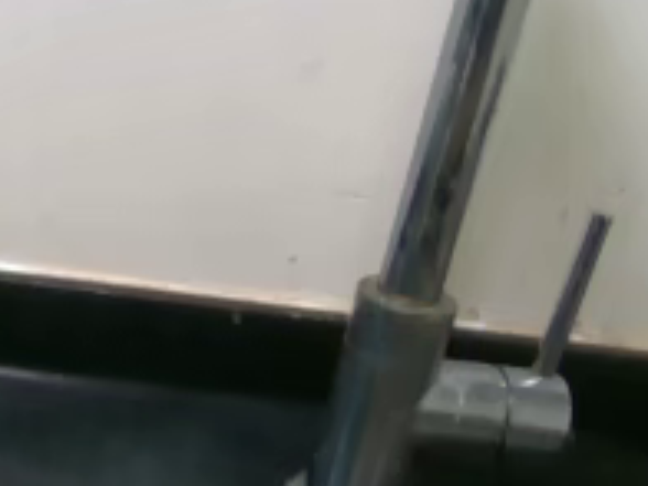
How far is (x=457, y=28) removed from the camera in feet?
1.28

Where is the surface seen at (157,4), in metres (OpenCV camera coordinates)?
(-0.072, -0.101, 0.469)

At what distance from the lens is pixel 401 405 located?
16.41 inches

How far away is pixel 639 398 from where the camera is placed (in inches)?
21.95

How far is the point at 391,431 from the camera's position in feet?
1.38

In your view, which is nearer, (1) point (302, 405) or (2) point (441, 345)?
(2) point (441, 345)

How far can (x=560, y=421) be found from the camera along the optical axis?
433 millimetres

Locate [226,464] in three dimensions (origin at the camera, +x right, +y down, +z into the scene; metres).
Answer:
(-0.041, 0.094, 0.458)

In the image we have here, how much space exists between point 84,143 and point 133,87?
3.3cm

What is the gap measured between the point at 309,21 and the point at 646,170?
0.553ft

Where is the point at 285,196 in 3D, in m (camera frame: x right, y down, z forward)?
(-0.019, -0.020, 0.507)

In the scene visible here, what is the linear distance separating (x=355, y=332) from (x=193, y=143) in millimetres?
129

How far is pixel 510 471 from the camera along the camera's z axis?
17.96 inches

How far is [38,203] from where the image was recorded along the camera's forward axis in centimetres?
48.5

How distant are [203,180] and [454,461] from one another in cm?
16.3

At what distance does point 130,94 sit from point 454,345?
0.19 metres

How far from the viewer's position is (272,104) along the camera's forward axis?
0.49 m

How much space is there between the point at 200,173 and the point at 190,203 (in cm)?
1.4

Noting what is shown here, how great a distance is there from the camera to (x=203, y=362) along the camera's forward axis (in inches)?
19.83
